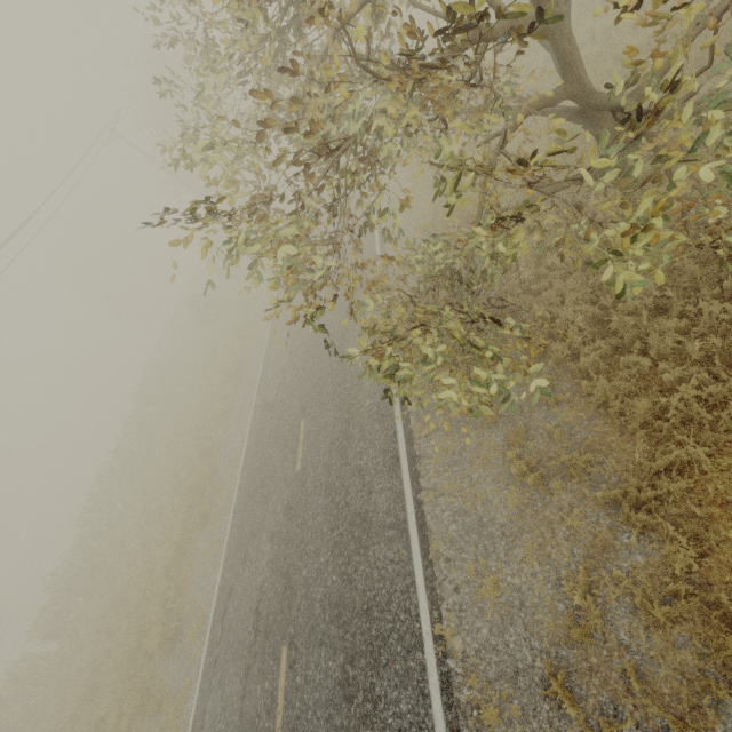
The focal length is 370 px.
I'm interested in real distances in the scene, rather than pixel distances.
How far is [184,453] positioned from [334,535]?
506 inches

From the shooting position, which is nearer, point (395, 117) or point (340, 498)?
point (395, 117)

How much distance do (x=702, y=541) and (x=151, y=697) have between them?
1437 centimetres

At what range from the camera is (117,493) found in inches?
831

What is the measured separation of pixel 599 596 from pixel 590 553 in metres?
0.53

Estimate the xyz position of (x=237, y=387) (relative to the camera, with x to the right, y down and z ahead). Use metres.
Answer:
(-6.36, 1.05, 18.09)

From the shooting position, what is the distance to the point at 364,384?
34.6 feet

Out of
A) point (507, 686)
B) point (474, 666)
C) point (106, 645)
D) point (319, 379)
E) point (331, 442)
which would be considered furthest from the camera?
point (106, 645)

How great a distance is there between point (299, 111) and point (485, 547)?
8.17 metres

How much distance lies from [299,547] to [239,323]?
1560 cm

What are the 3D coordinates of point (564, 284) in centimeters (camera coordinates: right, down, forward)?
(389, -160, 717)

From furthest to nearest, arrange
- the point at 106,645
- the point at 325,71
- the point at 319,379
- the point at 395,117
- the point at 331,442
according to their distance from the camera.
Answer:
the point at 106,645 > the point at 319,379 > the point at 331,442 > the point at 395,117 > the point at 325,71

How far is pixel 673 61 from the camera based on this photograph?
277cm

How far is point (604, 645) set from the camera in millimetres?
4582

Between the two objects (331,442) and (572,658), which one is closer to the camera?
(572,658)

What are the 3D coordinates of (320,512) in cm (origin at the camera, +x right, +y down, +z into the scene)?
(-113, 366, 912)

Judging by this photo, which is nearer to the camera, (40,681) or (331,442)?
(331,442)

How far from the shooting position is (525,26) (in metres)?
4.28

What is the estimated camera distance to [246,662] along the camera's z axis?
843 cm

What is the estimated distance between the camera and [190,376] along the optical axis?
23.8 meters

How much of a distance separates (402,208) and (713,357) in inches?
194

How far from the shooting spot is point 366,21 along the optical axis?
94.1 inches
